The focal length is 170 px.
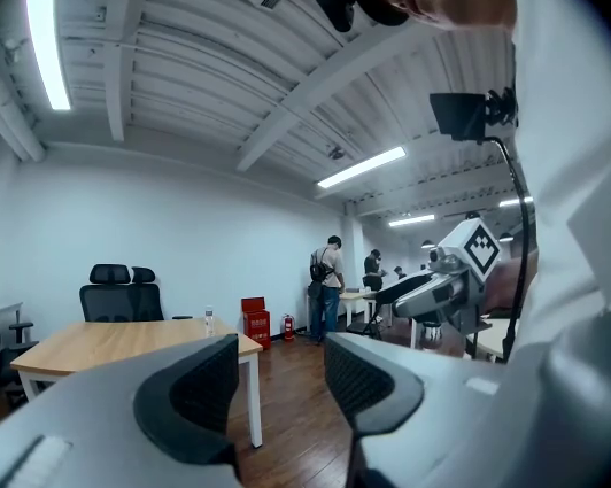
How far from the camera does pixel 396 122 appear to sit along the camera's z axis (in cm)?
165.0

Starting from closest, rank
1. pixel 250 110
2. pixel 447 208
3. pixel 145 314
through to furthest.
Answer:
pixel 145 314
pixel 250 110
pixel 447 208

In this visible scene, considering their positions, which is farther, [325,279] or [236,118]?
[325,279]

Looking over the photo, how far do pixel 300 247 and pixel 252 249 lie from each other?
0.82m

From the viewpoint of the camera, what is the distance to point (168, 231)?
142.0 centimetres

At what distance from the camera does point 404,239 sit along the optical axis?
472.9 cm

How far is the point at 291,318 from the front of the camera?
2277 mm

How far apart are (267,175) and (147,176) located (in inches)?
58.84

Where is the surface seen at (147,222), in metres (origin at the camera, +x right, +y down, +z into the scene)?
(-1.506, -0.233, 1.281)

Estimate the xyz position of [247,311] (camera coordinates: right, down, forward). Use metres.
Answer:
(-0.696, 0.823, 1.929)

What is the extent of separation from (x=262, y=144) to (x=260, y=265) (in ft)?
4.68

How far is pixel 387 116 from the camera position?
1.59 meters

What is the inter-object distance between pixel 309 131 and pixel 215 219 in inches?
58.26

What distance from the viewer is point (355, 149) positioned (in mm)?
2150

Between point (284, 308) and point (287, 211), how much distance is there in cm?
140.8

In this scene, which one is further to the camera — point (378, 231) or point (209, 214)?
point (378, 231)

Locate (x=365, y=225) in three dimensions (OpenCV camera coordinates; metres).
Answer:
(1.459, -0.450, 4.122)

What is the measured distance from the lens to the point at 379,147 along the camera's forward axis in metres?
2.09

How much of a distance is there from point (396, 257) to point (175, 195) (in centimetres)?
500.0

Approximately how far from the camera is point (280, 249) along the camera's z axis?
239.4 centimetres

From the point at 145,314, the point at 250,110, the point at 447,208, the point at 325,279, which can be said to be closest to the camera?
the point at 145,314

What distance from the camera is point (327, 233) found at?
124.87 inches

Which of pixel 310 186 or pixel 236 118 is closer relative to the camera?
pixel 236 118
